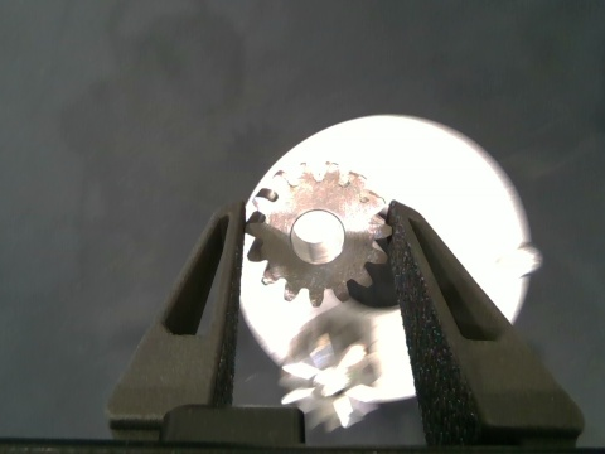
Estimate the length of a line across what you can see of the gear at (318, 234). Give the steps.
Real size ~ 3.8 cm
Edge pixels: (255, 237), (390, 231)
Size in pixels = sqrt((390 - 255)**2 + (237 - 231)**2) = 135 px
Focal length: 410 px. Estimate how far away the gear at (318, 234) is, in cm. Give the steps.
Depth = focal length * real size / size in pixels = 410 * 3.8 / 135 = 11.5 cm
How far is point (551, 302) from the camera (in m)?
0.203
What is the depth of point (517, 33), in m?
0.198
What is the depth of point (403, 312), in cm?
10.5
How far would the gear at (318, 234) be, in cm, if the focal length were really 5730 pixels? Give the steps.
Depth = focal length * real size / size in pixels = 5730 * 3.8 / 135 = 161.3 cm
